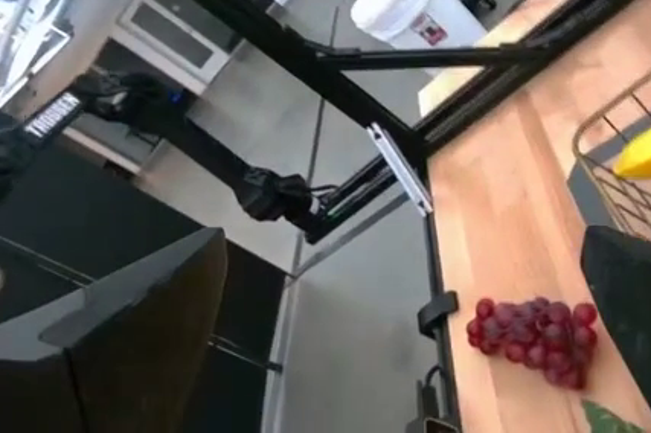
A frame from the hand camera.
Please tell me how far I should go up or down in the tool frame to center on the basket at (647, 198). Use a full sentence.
The up/down offset of the basket at (647, 198) from the tool axis, in the tool frame, is 5.3 inches down.
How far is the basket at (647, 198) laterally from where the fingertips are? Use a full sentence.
The side offset from the fingertips to the basket works out to 10.0 inches right.
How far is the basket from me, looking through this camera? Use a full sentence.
The estimated depth of the basket from the camera is 17.6 inches.
